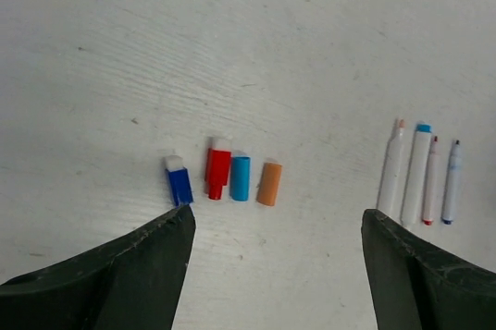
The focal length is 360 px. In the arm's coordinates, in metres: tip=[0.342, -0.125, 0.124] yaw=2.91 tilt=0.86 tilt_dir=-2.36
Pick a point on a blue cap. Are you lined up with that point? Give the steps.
Blue cap: at (241, 163)
Going straight down, the gripper lands at: (196, 173)
Offset right in the picture ~ 0.028 m
Offset up in the picture ~ 0.006 m
Picture right, in the arm's axes = (cos(yaw), sin(yaw)) = (cos(2.91), sin(2.91)) = (-0.973, 0.230)
Picture up, in the arm's axes = (-sin(yaw), cos(yaw)) = (-0.230, -0.973)
Move = offset right * picture right + offset up * picture up = 0.028 * (-0.973, 0.230) + 0.006 * (-0.230, -0.973) = (-0.029, 0.001) m
New position = tip + move = (0.342, -0.125) + (-0.029, 0.001) = (0.313, -0.124) m
Length of the move = sqrt((-0.029)**2 + 0.001**2) = 0.029 m
Lined up (within 0.02 m)? 0.029 >= 0.02, so no
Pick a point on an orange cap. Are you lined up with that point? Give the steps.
Orange cap: at (272, 171)
Going straight down, the gripper lands at: (196, 173)
Offset right in the picture ~ 0.053 m
Offset up in the picture ~ -0.003 m
Picture right, in the arm's axes = (cos(yaw), sin(yaw)) = (cos(2.91), sin(2.91)) = (-0.973, 0.230)
Picture up, in the arm's axes = (-sin(yaw), cos(yaw)) = (-0.230, -0.973)
Move = offset right * picture right + offset up * picture up = 0.053 * (-0.973, 0.230) + (-0.003) * (-0.230, -0.973) = (-0.051, 0.015) m
New position = tip + move = (0.342, -0.125) + (-0.051, 0.015) = (0.291, -0.110) m
Length of the move = sqrt((-0.051)**2 + 0.015**2) = 0.053 m
Lined up (within 0.02 m)? 0.053 >= 0.02, so no
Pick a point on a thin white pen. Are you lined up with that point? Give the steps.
Thin white pen: at (435, 157)
Going straight down, the gripper lands at: (196, 173)
Offset right in the picture ~ 0.228 m
Offset up in the picture ~ -0.005 m (measured in the arm's xy plane; from this camera angle, the point appears above the landing spot)
Picture right, in the arm's axes = (cos(yaw), sin(yaw)) = (cos(2.91), sin(2.91)) = (-0.973, 0.230)
Picture up, in the arm's axes = (-sin(yaw), cos(yaw)) = (-0.230, -0.973)
Move = offset right * picture right + offset up * picture up = 0.228 * (-0.973, 0.230) + (-0.005) * (-0.230, -0.973) = (-0.221, 0.057) m
New position = tip + move = (0.342, -0.125) + (-0.221, 0.057) = (0.121, -0.068) m
Length of the move = sqrt((-0.221)**2 + 0.057**2) = 0.228 m
Lined up (within 0.02 m)? 0.228 >= 0.02, so no
